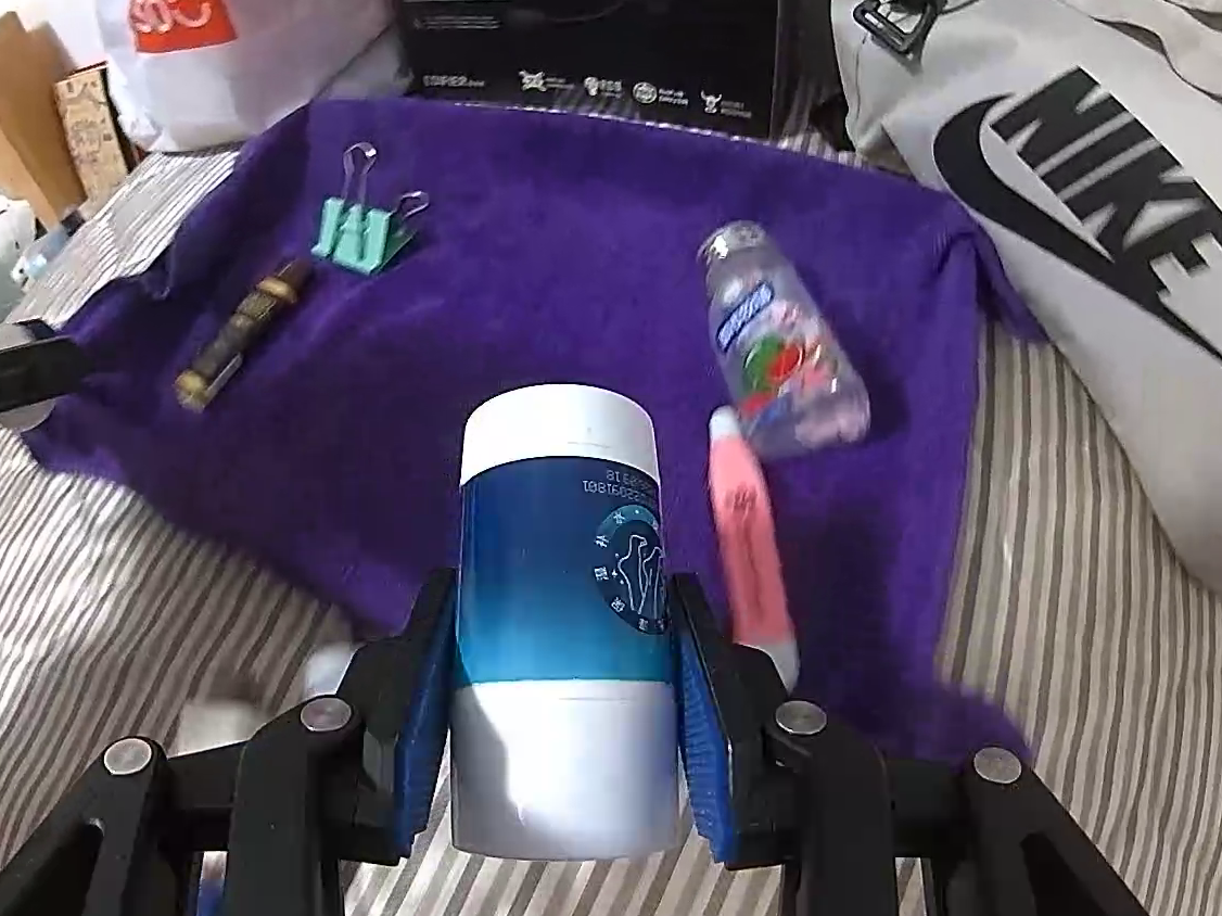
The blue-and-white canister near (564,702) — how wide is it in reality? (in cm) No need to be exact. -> 3
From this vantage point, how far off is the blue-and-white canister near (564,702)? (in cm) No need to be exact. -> 9
